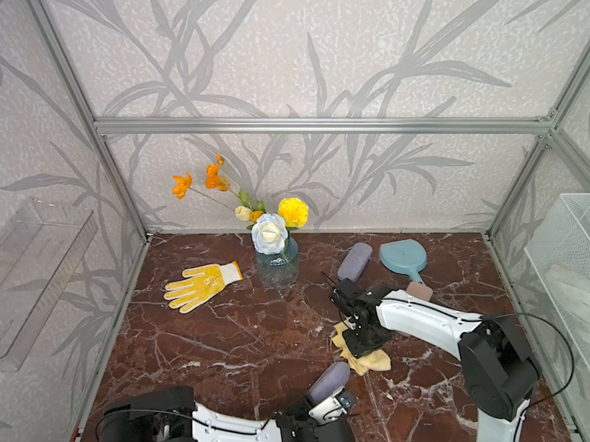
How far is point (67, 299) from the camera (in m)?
0.898
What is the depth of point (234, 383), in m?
0.903
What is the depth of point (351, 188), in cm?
115.4
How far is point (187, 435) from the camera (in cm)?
45.7
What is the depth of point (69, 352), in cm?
89.9
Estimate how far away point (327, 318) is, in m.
1.024
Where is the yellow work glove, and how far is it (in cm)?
(199, 283), 109.5 cm
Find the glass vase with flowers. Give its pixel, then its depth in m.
(275, 246), 0.780 m
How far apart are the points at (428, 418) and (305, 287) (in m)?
0.468
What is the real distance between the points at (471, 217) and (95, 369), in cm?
123.0
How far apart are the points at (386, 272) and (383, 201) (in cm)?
23.9
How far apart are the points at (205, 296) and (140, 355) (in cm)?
22.4
